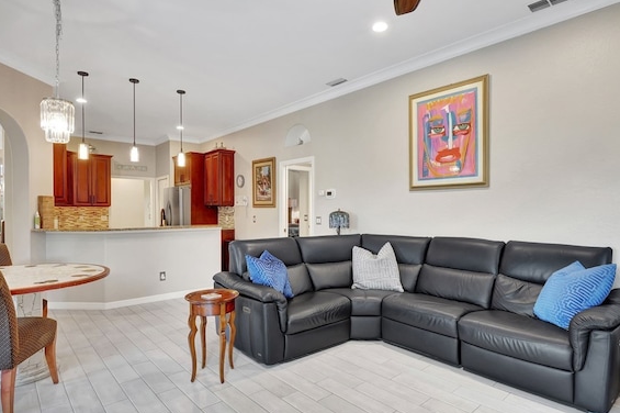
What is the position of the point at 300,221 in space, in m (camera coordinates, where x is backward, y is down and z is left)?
(-7.92, 0.35, 0.21)

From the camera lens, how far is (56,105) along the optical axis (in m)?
3.00

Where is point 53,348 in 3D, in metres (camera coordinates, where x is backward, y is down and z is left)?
(-2.62, 1.08, 1.94)

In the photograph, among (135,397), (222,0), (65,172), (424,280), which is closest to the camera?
(135,397)

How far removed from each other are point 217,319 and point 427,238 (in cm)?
230

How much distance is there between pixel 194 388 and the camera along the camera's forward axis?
8.20ft

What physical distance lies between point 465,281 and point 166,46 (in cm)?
384

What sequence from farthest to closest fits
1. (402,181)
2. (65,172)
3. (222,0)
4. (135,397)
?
(65,172), (402,181), (222,0), (135,397)

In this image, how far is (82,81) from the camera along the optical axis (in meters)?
4.68

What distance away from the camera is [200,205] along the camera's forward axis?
7.55 metres

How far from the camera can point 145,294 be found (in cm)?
488

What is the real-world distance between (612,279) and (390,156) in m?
2.55

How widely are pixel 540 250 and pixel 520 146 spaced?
1.01 meters

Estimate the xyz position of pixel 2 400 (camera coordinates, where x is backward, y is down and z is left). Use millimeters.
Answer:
(-2031, 1134, 1792)

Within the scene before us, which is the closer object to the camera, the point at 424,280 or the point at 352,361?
the point at 352,361

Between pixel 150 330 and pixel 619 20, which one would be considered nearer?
pixel 619 20

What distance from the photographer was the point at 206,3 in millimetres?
2887

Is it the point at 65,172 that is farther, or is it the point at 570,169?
the point at 65,172

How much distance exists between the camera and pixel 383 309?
3.27 m

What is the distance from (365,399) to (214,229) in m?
3.89

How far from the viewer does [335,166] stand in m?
5.00

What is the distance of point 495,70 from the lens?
3.35m

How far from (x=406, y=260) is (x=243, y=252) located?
1.77m
